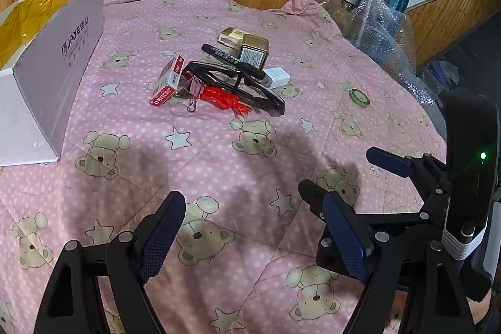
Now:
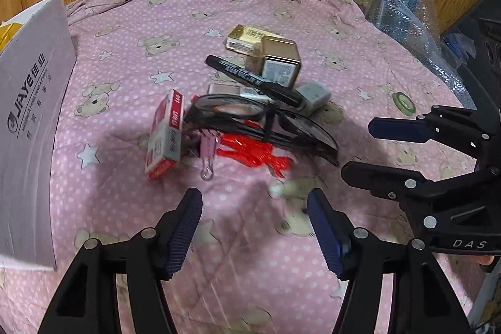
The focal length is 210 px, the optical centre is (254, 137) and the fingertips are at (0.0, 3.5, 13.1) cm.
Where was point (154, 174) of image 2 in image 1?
[156, 101]
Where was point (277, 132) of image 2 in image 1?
[242, 90]
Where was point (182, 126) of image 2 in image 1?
[181, 73]
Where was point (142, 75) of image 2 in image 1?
[155, 49]
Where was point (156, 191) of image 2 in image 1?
[154, 112]
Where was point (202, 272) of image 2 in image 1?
[174, 163]
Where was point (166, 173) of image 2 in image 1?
[164, 102]
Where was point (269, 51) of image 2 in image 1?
[246, 42]
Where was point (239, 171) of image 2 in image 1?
[213, 110]
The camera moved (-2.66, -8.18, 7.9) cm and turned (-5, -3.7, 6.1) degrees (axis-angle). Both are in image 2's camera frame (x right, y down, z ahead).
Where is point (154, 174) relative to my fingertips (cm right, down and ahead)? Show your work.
In image 1: (156, 101)
Lens distortion: too large to triangulate
Depth by eye ≈ 15.4 cm
Right of the camera ≈ -8.0 cm
Down from the camera ≈ 3.0 cm
From the fingertips = (right, down, depth) − fingertips = (-8.0, 3.0, 15.4) − (0.0, 3.5, 13.1) = (-8.0, -0.5, 2.3) cm
Between the fingers? no
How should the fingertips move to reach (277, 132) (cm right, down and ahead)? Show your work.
In image 1: (242, 90)
Lens distortion: small
With the camera's turn undone = (242, 90) rotated by (5, 3.7, -6.1) degrees = (249, 71)
Disparity in y = 71 − 132 = -61 px
Pixels from centre = 71 − 137 = -66 px
Depth = (focal length × move down − pixels from centre × move ahead) ÷ disparity = (210 × (-8.18) − (-66) × 7.9) ÷ (-61) = (-1717.8 − (-521.4)) ÷ (-61) = -1196.4 ÷ (-61) = 19.6 cm
Right of the camera = (x − centre x) × depth ÷ focal length = (277 − 254) × 19.6 ÷ 210 = 2.1 cm
Down from the camera = (y − centre y) × depth ÷ focal length = (132 − 137) × 19.6 ÷ 210 = -0.5 cm
From the fingertips = (right, down, depth) − fingertips = (2.1, -0.5, 19.6) − (0.0, 3.5, 13.1) = (2.1, -4.0, 6.5) cm
Between the fingers? no
